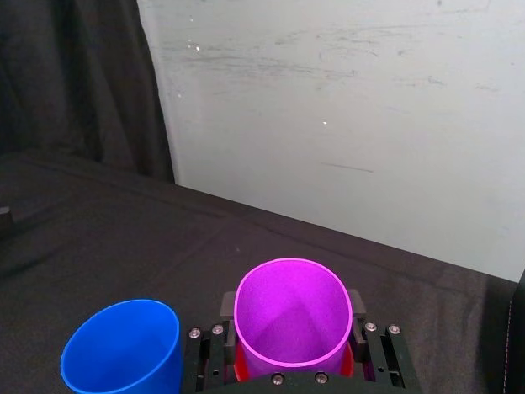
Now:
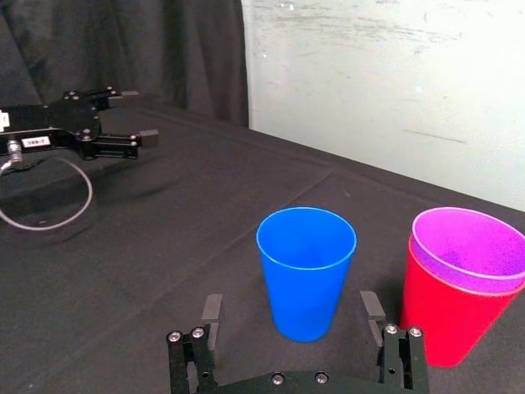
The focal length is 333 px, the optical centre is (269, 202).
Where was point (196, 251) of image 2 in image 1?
[54, 342]
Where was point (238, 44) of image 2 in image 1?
[150, 85]
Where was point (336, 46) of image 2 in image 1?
[245, 85]
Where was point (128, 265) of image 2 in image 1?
out of view
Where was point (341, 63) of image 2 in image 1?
[251, 101]
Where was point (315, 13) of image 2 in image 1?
[220, 53]
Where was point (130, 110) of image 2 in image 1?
[28, 164]
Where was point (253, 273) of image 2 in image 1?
hidden
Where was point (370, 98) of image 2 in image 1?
[283, 134]
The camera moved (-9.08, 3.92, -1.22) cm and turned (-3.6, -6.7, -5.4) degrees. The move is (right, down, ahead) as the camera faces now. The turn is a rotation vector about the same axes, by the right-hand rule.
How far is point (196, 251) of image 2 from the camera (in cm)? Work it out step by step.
Match in image 1: (54, 342)
Lens distortion: small
Corrected for the turn = (54, 342) rotated by (3.6, 6.7, 5.4) degrees = (99, 293)
Shift in x = 99 - 196 = -97 px
Pixels from centre = 99 - 269 = -170 px
Depth = (focal length * move right - pixels from centre * move ahead) / shift = (333 * (-9.08) - (-170) * (-1.22)) / (-97) = (-3023.64 - 207.4) / (-97) = -3231.04 / (-97) = 33.3 cm
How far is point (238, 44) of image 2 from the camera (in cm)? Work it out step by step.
Match in image 1: (150, 85)
Lens distortion: small
Corrected for the turn = (150, 85) rotated by (3.6, 6.7, 5.4) degrees = (202, 56)
Shift in x = 202 - 238 = -36 px
Pixels from centre = 202 - 269 = -67 px
Depth = (focal length * move right - pixels from centre * move ahead) / shift = (333 * (-9.08) - (-67) * (-1.22)) / (-36) = (-3023.64 - 81.74) / (-36) = -3105.38 / (-36) = 86.3 cm
